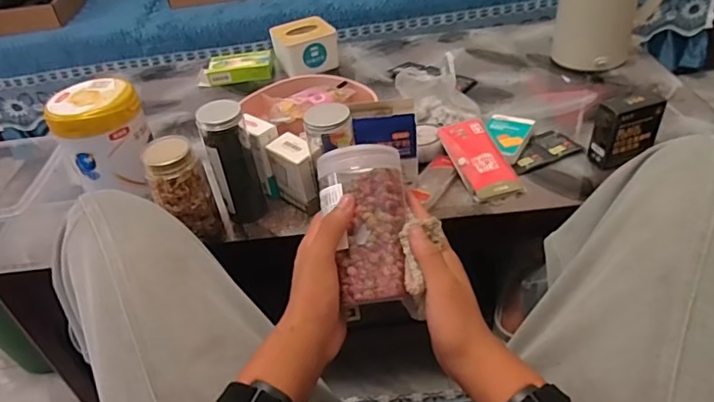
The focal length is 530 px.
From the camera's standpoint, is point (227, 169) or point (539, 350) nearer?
point (539, 350)

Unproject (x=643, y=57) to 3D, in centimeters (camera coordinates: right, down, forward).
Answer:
(60.0, -30.0, 109.6)

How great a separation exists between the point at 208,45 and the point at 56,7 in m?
0.55

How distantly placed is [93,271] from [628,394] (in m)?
0.50

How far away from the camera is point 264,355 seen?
1.361 feet

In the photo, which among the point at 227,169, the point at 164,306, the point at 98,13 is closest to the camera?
the point at 164,306

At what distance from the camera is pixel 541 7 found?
168.2cm

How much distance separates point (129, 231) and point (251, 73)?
0.71 metres

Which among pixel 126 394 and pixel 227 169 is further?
pixel 227 169

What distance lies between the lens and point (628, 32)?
102.5 cm

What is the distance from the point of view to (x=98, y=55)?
69.65 inches

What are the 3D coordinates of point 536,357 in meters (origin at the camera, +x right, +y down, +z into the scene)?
(0.170, 0.147, 0.493)

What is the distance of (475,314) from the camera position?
448 mm

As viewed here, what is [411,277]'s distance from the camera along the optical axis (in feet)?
1.50

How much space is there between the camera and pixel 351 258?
47.2 centimetres

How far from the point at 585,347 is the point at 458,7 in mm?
1459

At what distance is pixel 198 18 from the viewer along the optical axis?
1.77 meters

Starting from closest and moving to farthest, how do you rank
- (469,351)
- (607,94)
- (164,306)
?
1. (469,351)
2. (164,306)
3. (607,94)

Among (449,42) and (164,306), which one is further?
(449,42)

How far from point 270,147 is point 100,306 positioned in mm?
364

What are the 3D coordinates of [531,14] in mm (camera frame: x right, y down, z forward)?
(565, -602, 1701)

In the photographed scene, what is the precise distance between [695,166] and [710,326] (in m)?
0.16

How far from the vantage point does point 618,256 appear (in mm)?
491
